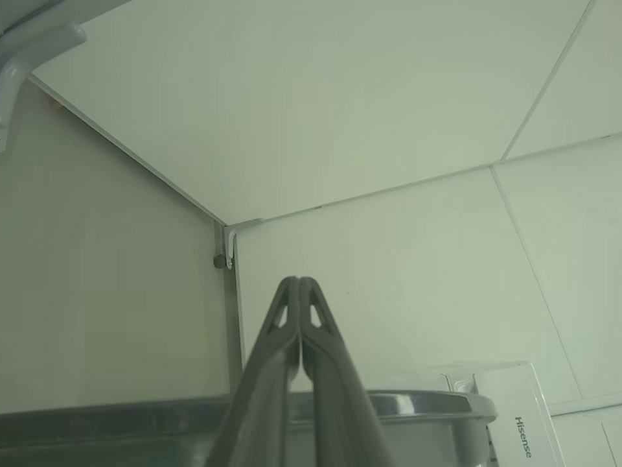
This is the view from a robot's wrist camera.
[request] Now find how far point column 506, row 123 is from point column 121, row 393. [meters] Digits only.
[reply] 1.116
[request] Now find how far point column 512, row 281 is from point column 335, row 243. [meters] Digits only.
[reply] 0.528
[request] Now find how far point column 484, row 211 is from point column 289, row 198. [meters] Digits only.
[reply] 0.602
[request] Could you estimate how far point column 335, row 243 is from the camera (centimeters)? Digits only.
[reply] 109.6
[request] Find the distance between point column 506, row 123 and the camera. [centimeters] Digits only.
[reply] 83.4
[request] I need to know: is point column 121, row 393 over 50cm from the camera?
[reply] Yes.
